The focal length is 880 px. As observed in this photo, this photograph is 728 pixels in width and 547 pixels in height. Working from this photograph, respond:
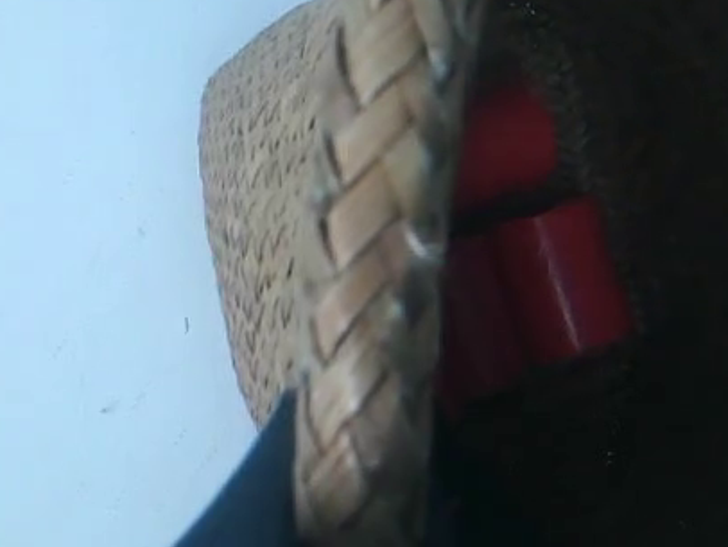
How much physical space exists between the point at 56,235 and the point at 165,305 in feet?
0.149

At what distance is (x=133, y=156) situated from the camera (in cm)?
31.8

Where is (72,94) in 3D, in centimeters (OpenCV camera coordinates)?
(-10.4, -6.4, 31.1)

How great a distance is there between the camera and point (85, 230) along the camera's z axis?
1.020 feet

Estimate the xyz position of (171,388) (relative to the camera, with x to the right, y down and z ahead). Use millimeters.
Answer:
(-69, 41, 320)

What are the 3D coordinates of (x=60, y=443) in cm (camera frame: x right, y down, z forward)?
(-10.4, 5.8, 30.5)

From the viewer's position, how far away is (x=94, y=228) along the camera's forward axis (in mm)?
312

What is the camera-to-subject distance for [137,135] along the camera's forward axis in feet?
1.047

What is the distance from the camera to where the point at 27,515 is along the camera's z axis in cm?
30.0

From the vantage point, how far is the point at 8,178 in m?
0.302

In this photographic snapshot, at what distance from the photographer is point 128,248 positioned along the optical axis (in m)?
0.316

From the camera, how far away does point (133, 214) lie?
12.50 inches

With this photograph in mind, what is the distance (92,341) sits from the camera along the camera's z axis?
311 millimetres
